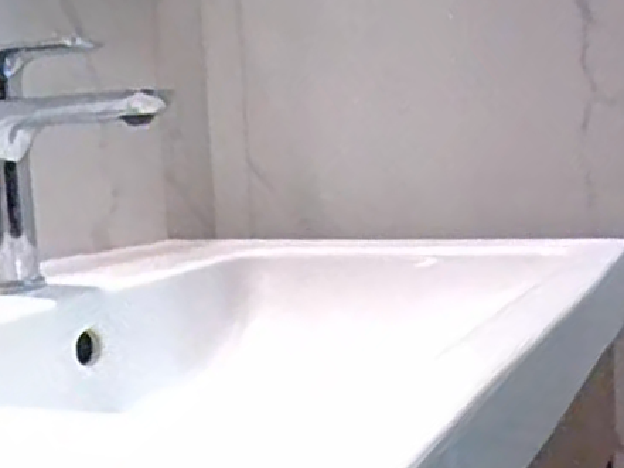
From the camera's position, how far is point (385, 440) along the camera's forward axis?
0.752 m

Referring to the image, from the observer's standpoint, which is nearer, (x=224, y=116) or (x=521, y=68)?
(x=521, y=68)

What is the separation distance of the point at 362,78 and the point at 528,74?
0.176 m

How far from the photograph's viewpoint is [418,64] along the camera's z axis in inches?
35.89

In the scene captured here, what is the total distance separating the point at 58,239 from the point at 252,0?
0.320 metres

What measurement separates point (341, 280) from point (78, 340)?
23.7cm

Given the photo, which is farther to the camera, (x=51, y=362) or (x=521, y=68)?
(x=521, y=68)

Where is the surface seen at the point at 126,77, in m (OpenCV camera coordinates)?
(-0.174, -0.148, 0.868)

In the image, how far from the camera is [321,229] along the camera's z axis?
3.192ft

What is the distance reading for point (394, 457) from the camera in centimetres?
74.9

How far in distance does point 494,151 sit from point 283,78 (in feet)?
0.773

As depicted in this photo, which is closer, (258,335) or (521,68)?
(258,335)

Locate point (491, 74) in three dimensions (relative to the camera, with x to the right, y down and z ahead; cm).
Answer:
(17.5, -15.6, 87.7)

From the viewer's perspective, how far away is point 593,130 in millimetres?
814

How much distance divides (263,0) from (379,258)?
34.5 cm

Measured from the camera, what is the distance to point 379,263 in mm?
744

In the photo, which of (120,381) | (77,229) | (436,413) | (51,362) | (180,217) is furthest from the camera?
(180,217)

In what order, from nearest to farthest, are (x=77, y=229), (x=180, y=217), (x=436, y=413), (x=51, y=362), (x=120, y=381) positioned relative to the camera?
(x=51, y=362)
(x=120, y=381)
(x=436, y=413)
(x=77, y=229)
(x=180, y=217)

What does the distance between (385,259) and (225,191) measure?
0.287 metres

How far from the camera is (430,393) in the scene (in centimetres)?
74.1

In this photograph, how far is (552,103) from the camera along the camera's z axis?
2.749 ft

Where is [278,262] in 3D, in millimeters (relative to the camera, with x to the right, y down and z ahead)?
(-28, 24, 759)

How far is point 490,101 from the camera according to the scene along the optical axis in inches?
34.81
